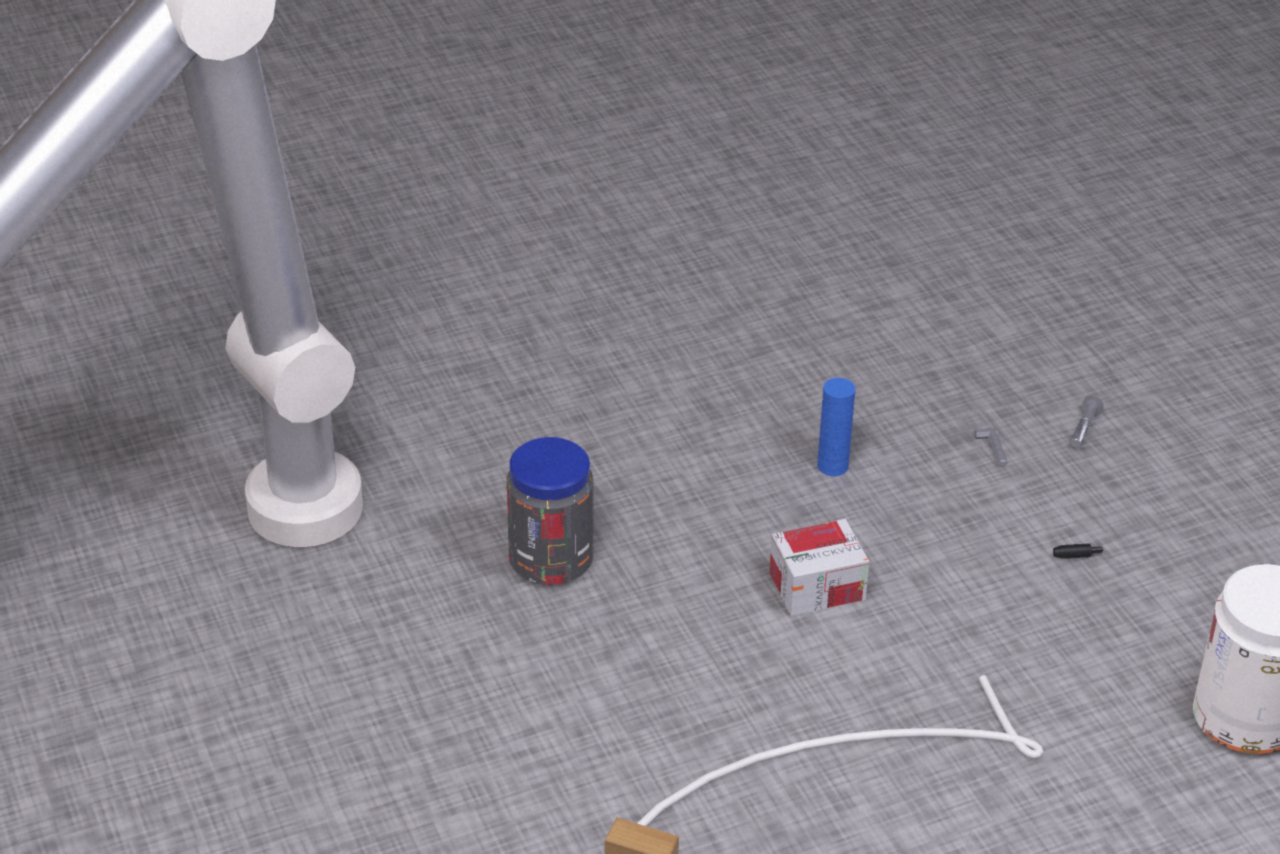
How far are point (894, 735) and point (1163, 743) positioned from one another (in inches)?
8.33

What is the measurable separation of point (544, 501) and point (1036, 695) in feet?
1.394

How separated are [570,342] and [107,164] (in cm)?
56.2

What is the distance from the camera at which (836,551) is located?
202.0cm

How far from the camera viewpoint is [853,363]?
7.491ft

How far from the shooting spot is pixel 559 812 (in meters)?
1.861

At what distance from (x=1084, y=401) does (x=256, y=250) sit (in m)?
0.782

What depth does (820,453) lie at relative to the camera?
215.4 cm

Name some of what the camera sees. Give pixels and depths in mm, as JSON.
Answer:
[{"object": "jar", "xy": [550, 511], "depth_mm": 1990}]

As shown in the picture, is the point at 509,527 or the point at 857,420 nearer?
the point at 509,527

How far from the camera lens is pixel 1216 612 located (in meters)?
1.873

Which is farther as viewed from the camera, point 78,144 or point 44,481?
point 44,481

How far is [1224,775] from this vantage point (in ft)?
6.227

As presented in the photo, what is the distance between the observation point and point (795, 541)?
2028 millimetres

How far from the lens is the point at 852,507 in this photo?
6.988 feet

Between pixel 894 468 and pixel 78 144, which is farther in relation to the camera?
pixel 894 468

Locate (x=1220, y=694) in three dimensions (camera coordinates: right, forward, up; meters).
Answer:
(0.448, 1.889, -0.206)

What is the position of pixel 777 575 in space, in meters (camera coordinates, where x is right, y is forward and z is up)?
(0.115, 2.042, -0.124)
